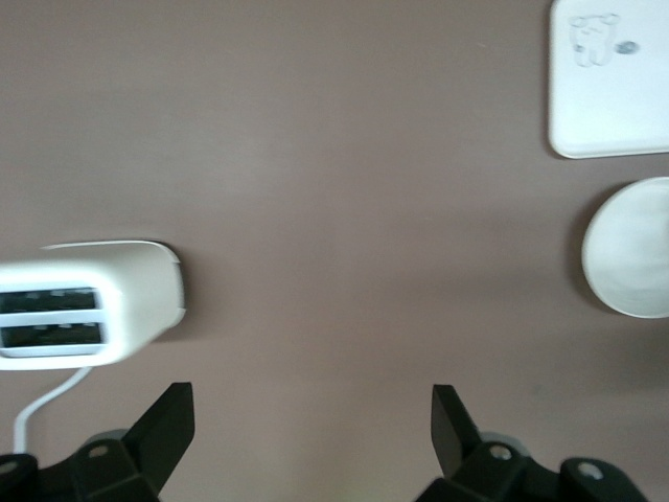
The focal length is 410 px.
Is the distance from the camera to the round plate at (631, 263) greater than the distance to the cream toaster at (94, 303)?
Yes
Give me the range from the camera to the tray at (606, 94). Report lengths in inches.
21.6 inches or so.
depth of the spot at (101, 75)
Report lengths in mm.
Its depth is about 564 millimeters.
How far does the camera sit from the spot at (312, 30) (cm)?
It's roughly 54.7 centimeters from the lens.
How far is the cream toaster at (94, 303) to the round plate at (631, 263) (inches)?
They're about 28.8 inches apart.
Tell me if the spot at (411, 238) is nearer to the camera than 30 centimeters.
No
